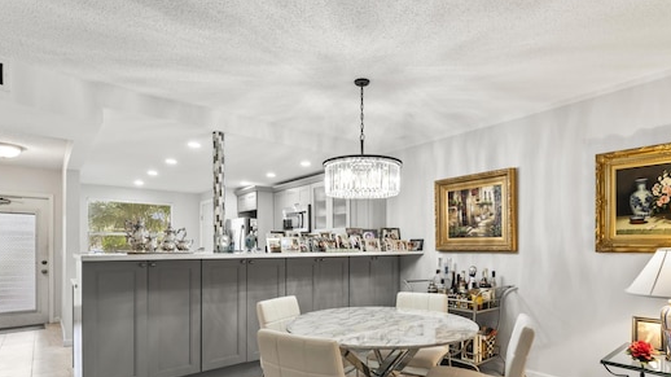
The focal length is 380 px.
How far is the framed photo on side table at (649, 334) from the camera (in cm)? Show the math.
Edges: (656, 318), (656, 352)
Physical span ≈ 23.7 cm
Span in the image = 352 - 318 = 34 px
Distance from the camera = focal length × physical span / span in the image = 380 × 23.7 / 34 = 264.9 cm
